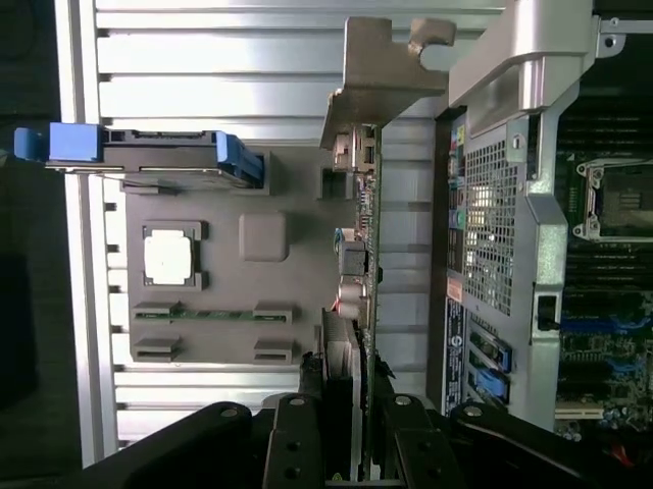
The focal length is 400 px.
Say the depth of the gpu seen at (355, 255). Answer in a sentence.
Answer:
The gpu seen at (355, 255) sits about 0.137 m away.
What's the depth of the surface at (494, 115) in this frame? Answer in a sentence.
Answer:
The depth is 0.270 m.
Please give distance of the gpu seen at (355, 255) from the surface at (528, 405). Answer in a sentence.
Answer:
The distance is about 0.160 m.
